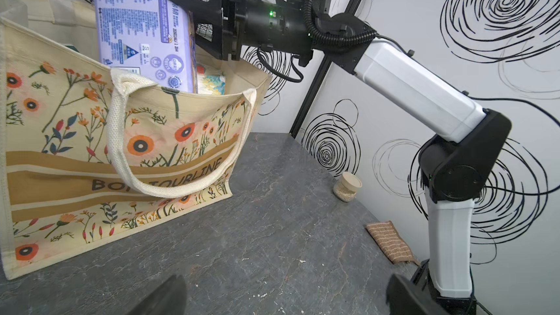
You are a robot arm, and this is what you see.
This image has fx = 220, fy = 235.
1. Camera's-eye view: which sideways move, right or left, would risk hitting the purple pack?
Left
2. Gripper shoves the purple pack sideways, camera view: which way does it go, left or right?
Left
